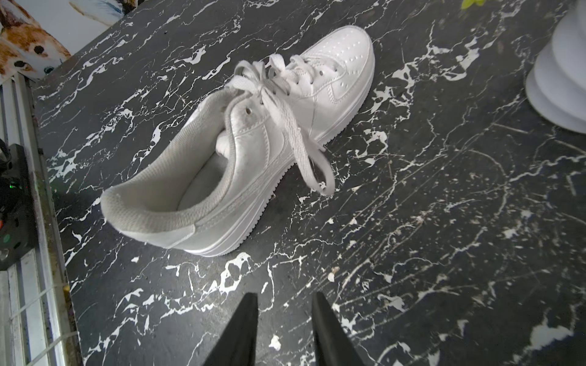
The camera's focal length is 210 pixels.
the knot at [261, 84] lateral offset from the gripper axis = 1.8 centimeters to the left
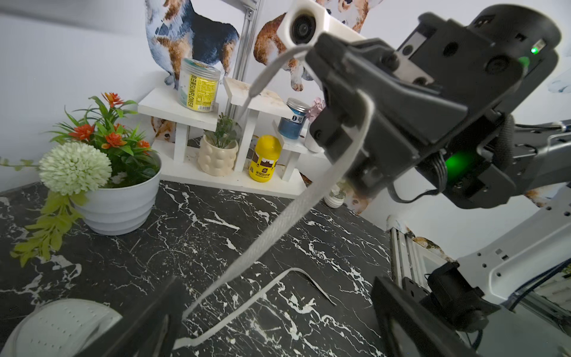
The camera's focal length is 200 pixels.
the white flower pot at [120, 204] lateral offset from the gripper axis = 23.5 centimeters to the left
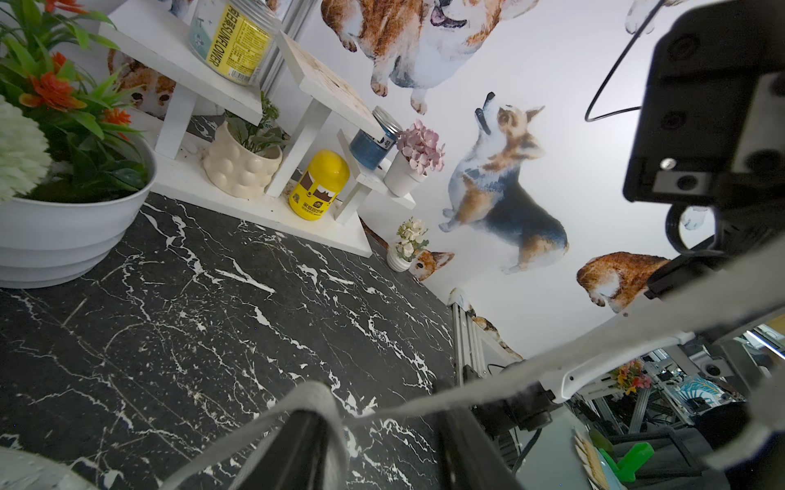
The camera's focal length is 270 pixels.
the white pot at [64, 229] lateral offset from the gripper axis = 22.2 centimeters to the left
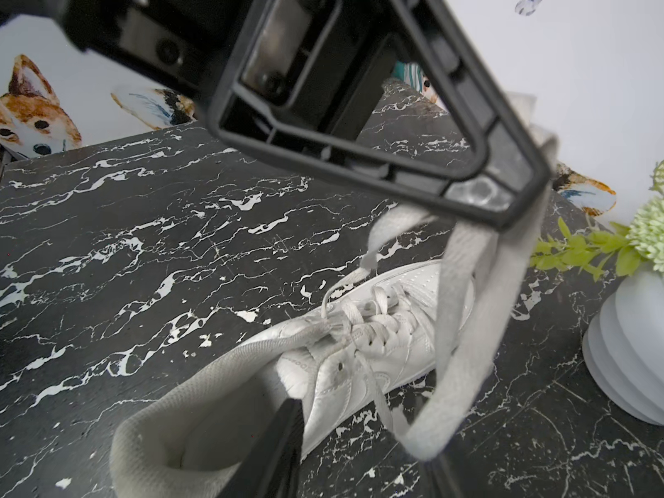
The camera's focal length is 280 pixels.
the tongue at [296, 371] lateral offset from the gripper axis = 4.0 centimeters to the left
